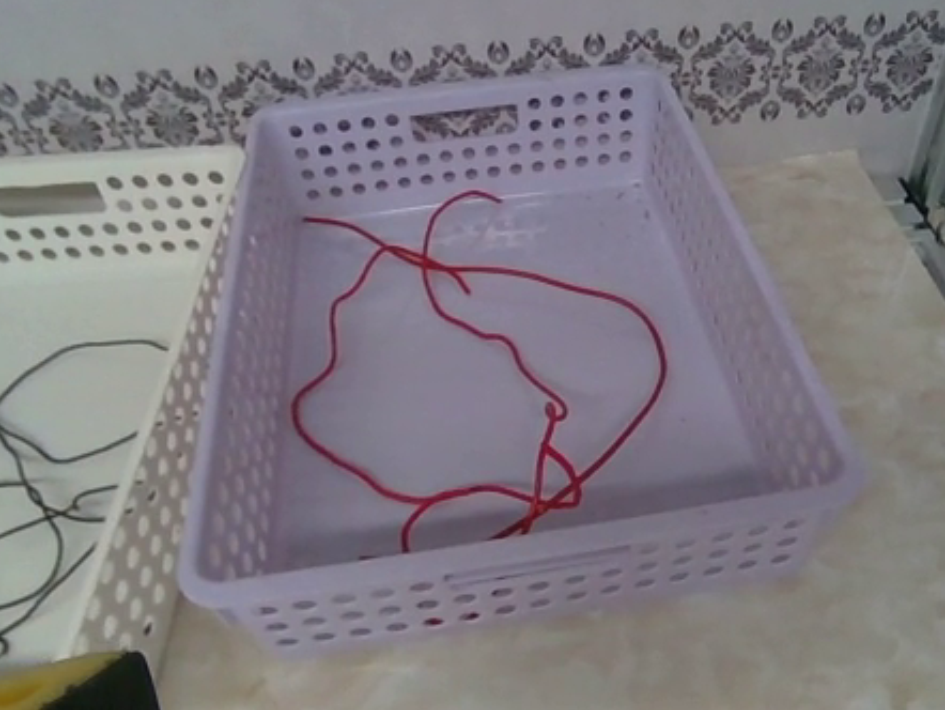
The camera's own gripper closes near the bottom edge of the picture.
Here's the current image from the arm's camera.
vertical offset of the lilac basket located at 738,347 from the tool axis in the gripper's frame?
down: 9.9cm
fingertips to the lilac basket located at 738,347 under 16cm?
nope
